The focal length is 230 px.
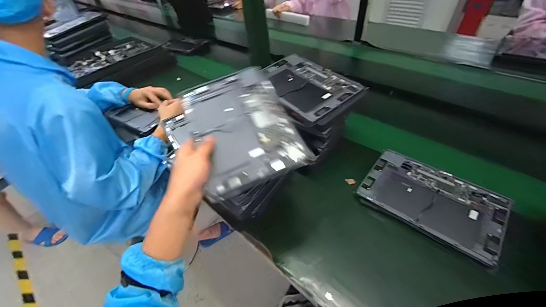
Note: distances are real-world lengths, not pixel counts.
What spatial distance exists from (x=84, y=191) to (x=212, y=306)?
0.781 metres

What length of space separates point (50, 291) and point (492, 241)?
168.4 cm

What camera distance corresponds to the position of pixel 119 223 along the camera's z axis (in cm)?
72.1

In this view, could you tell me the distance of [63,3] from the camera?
156.9cm

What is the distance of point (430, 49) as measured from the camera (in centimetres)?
122.4

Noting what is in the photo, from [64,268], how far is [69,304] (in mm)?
175

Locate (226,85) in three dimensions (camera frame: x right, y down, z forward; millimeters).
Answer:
(-97, -141, 488)

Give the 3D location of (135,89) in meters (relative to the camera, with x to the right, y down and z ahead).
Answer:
(-0.497, -0.230, 0.847)

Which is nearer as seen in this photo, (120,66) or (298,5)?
(120,66)

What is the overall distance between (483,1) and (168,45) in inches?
101.83

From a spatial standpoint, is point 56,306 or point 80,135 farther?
point 56,306

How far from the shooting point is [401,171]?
541mm

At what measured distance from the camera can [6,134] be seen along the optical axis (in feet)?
1.555

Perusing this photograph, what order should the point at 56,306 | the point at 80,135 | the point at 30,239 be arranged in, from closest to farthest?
the point at 80,135 < the point at 56,306 < the point at 30,239

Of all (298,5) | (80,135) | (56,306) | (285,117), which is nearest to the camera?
(285,117)

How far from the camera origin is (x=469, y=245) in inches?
16.50

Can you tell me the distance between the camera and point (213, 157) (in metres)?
0.387

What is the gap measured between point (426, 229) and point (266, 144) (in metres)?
0.347

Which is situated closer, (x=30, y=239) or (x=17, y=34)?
(x=17, y=34)

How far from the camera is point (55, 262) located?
1158mm

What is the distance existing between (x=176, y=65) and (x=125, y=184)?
0.714 meters

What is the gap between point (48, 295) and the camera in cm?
110.7

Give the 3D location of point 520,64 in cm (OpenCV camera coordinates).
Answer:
(86.9, -31.3, 82.0)
